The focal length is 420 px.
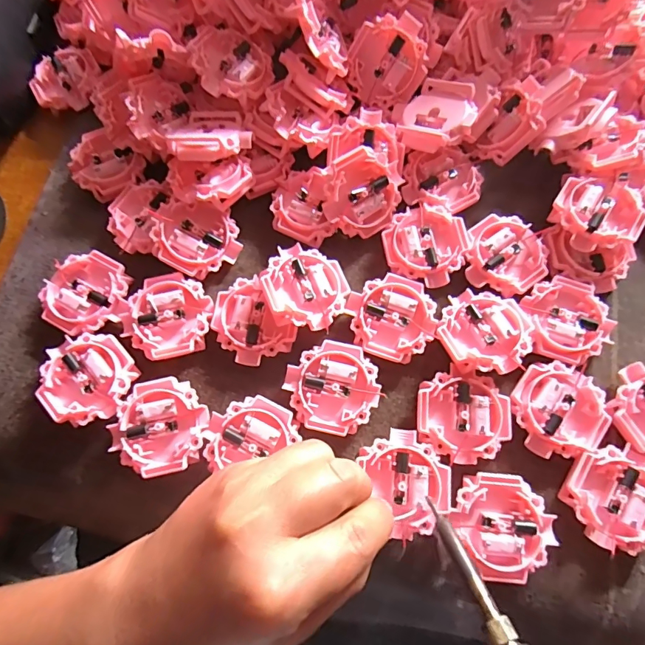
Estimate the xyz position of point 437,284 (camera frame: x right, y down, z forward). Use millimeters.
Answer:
(72, -24, 262)

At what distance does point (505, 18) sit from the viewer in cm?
28.6

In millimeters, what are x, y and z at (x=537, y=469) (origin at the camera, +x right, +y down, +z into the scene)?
(126, 86, 243)

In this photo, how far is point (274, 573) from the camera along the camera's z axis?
0.150m

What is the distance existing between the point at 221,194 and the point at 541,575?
0.288 m

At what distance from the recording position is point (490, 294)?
0.856ft

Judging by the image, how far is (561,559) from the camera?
22.9 cm

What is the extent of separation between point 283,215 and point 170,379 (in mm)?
126

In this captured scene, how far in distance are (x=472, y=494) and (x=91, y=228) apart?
0.294 metres

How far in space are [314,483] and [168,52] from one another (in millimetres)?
274

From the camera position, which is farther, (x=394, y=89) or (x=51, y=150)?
(x=51, y=150)

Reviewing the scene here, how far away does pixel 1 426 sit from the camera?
251 millimetres

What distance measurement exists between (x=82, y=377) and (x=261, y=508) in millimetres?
149

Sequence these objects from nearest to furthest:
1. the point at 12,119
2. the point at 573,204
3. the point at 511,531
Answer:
1. the point at 511,531
2. the point at 573,204
3. the point at 12,119

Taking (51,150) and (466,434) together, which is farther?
(51,150)

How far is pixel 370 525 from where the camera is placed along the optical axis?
0.580ft

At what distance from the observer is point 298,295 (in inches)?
10.02

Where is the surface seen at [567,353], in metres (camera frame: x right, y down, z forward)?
(0.147, 0.018, 0.250)

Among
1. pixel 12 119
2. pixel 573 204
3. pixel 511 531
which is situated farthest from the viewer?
pixel 12 119

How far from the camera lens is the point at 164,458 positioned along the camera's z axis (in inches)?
9.43

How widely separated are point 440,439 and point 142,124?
0.888 feet

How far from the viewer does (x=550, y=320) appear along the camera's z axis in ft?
0.840

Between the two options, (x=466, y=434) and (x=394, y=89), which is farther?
(x=394, y=89)
